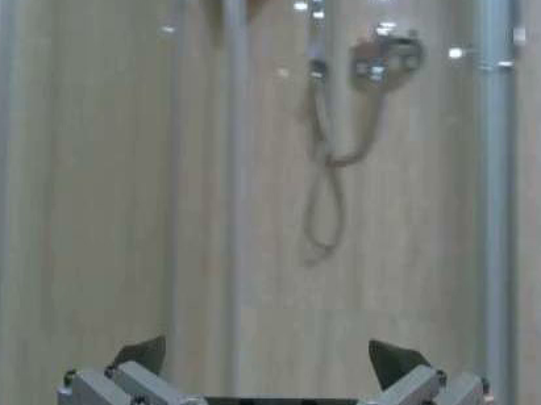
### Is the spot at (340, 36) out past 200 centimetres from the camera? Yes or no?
no

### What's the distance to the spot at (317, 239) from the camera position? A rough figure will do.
134 centimetres from the camera.

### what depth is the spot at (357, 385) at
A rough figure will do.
Its depth is about 127 centimetres.

